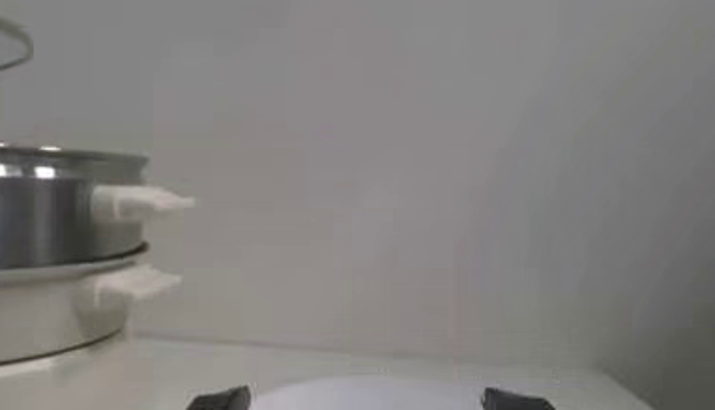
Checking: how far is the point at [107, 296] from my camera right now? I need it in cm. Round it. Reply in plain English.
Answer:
The point at [107, 296] lies at roughly 40 cm from the camera.
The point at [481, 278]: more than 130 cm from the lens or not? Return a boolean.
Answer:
false
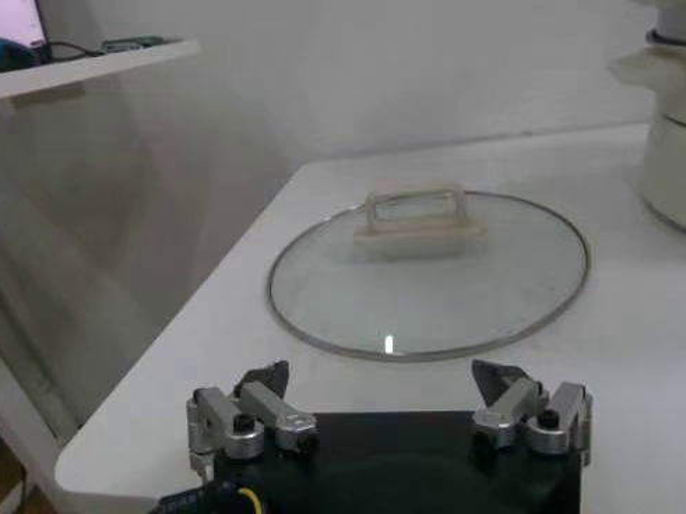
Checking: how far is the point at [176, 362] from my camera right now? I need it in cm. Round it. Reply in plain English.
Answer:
The point at [176, 362] lies at roughly 35 cm from the camera.
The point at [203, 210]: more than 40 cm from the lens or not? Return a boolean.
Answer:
true
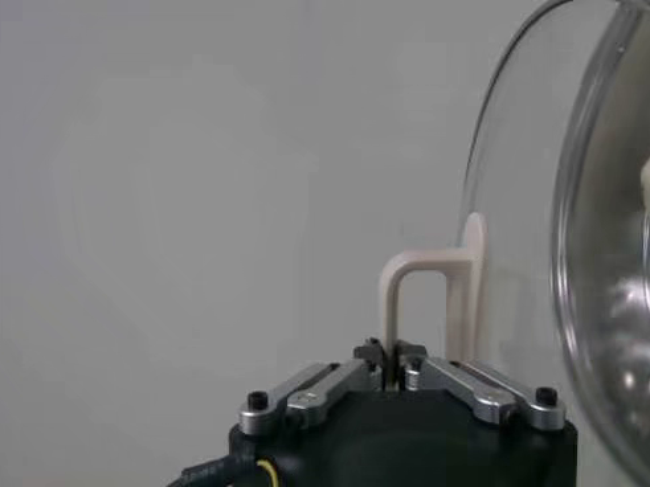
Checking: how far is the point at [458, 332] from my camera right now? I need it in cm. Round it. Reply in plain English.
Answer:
The point at [458, 332] lies at roughly 23 cm from the camera.
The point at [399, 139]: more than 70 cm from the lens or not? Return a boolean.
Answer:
false
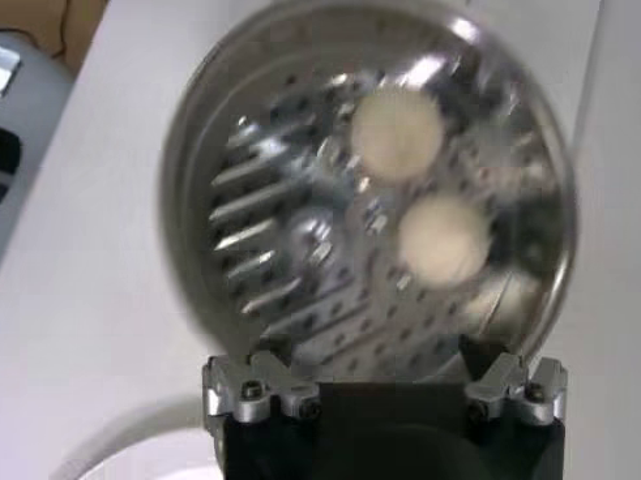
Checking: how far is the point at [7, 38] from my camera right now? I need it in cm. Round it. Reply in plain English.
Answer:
The point at [7, 38] lies at roughly 94 cm from the camera.
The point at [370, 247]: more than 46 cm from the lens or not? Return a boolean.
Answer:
false
